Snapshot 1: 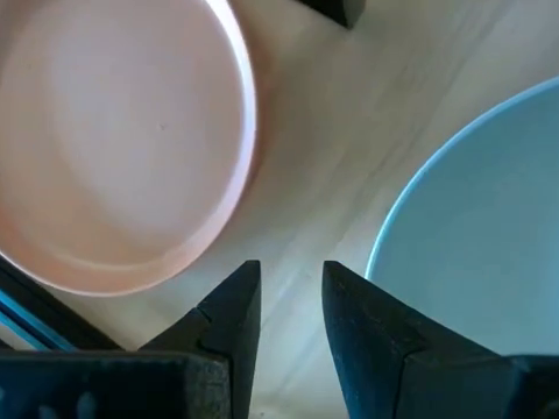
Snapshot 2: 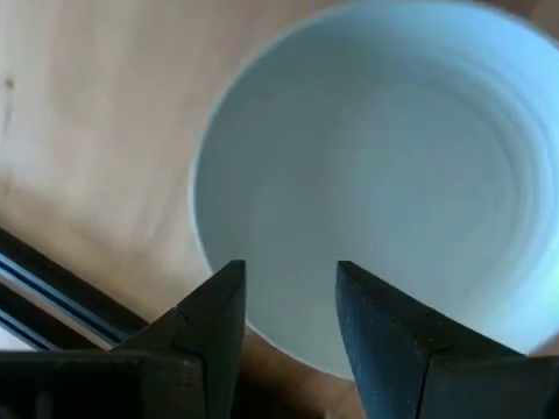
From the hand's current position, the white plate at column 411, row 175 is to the right.
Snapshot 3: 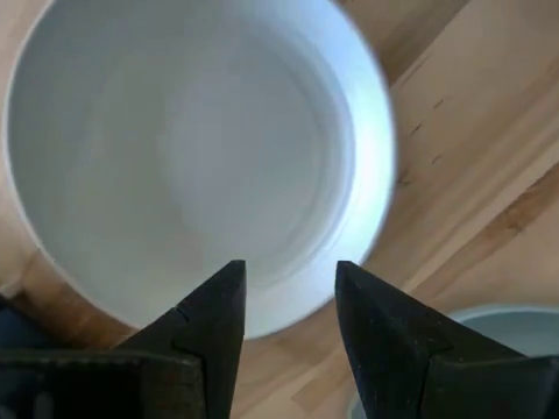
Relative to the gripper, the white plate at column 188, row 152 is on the left.
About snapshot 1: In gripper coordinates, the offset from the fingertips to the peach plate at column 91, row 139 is one hundred four millimetres left, twenty-three millimetres up and one hundred twelve millimetres forward.
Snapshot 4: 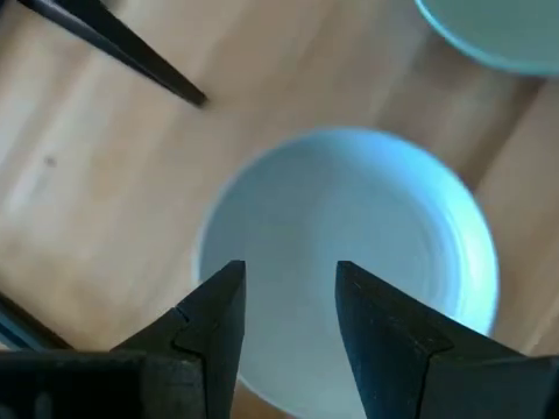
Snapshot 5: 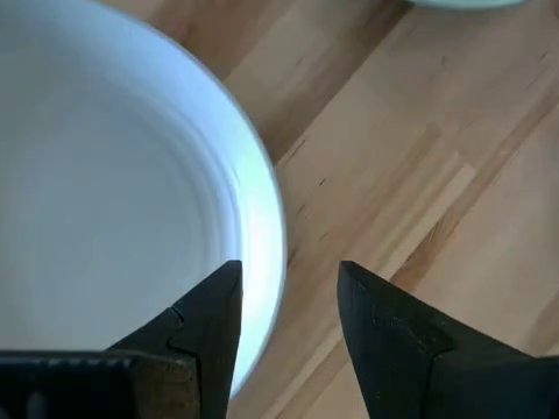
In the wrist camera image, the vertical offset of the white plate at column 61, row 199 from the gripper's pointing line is five millimetres up.
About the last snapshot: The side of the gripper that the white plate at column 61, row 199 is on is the left.
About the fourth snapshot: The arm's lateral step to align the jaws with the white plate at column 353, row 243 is fifty-six millimetres right.
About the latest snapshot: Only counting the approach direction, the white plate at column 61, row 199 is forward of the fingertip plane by fifty-eight millimetres.
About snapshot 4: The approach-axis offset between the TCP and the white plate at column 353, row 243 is one hundred fifty-three millimetres.
